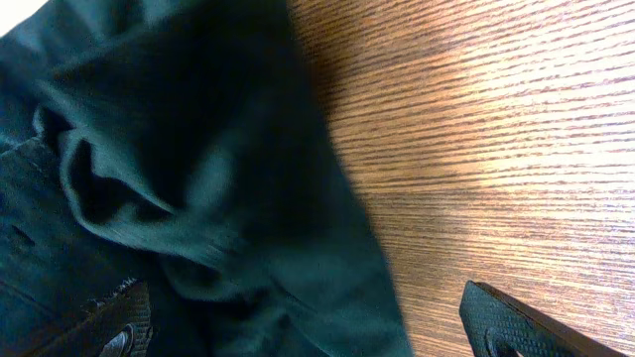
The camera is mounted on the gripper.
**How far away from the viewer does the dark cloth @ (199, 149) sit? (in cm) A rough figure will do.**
14 cm

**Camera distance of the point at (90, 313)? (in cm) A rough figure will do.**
7 cm

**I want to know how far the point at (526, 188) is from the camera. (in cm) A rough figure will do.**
11 cm

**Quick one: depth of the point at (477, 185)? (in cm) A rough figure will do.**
12 cm

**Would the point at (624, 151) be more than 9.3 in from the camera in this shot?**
No

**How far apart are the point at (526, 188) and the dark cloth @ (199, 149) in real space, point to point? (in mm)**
130 mm

